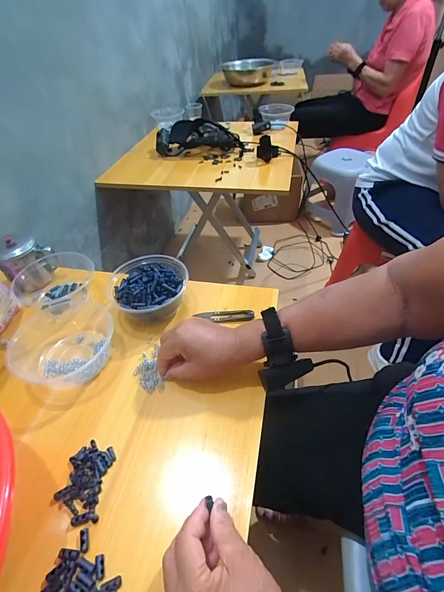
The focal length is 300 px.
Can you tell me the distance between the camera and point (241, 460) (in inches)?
14.08

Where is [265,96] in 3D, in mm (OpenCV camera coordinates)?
(203, -935, 1411)

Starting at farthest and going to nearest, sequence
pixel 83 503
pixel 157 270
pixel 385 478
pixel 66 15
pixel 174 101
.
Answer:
pixel 174 101
pixel 66 15
pixel 157 270
pixel 83 503
pixel 385 478

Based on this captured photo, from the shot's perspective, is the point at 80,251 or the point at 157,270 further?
the point at 80,251

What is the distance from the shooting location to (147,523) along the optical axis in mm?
321

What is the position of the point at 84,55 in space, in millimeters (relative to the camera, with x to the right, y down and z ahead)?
(-361, -631, 790)

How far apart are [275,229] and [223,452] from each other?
1254mm

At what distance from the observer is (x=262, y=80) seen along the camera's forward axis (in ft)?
4.43

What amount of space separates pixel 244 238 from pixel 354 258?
0.54 metres

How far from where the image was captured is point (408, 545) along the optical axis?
0.781 feet

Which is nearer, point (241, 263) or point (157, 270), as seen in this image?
point (157, 270)

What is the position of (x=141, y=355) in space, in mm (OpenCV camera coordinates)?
(-123, 92, 462)

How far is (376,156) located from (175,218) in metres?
0.92

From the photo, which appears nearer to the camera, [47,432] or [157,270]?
[47,432]

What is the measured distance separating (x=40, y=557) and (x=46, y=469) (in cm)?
8.2

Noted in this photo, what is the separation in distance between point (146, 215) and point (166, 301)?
2.952ft

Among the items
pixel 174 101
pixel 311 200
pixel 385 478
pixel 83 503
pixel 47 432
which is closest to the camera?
pixel 385 478

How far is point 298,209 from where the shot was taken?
1443mm

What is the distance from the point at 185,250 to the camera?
4.312ft

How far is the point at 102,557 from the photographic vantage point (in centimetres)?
29.7

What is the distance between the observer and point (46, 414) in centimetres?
40.8

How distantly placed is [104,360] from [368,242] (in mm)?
875

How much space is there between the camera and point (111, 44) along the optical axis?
0.85 metres
